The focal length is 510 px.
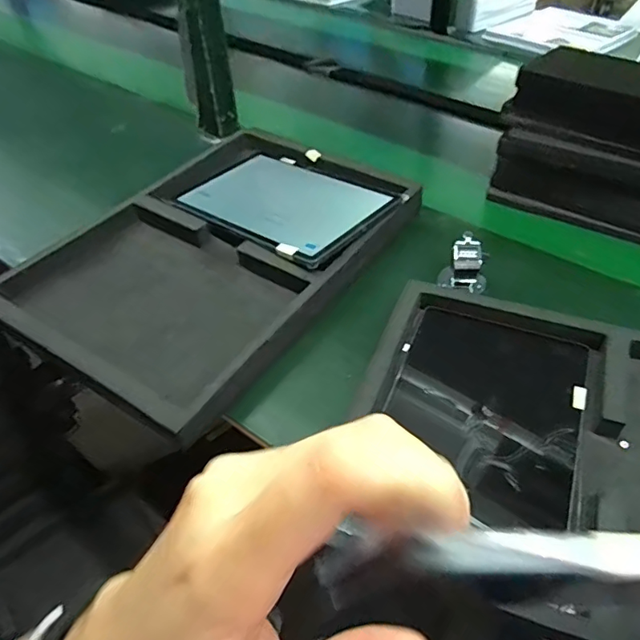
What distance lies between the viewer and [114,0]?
5.396 ft

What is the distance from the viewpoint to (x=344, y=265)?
574 mm

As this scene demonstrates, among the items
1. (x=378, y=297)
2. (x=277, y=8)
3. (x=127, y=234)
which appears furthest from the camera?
(x=277, y=8)

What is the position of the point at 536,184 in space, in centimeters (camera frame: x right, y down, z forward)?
(29.8, -18.3, 69.2)

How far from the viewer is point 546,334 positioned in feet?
1.606

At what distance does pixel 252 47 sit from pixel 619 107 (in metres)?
0.771

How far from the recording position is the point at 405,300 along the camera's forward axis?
524 mm

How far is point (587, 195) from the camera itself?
665 millimetres

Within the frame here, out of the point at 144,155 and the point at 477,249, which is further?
the point at 144,155

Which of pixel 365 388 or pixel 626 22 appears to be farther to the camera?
pixel 626 22

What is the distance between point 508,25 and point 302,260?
1.154m

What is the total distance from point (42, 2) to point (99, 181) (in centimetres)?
190.7

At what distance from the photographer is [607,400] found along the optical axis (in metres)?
0.422

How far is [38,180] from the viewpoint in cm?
82.9

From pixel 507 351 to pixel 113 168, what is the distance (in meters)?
0.663

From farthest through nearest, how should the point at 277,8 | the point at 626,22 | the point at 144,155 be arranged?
1. the point at 277,8
2. the point at 626,22
3. the point at 144,155

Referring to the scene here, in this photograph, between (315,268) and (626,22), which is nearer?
(315,268)

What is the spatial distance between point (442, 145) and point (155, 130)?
2.685 feet

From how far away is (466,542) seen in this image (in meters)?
0.098

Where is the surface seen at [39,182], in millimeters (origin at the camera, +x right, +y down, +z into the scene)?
(-413, -201, 829)

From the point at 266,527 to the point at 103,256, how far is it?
23.50 inches

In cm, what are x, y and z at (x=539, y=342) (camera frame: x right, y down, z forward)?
(21.7, 2.3, 48.6)

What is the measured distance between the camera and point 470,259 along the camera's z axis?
548 millimetres
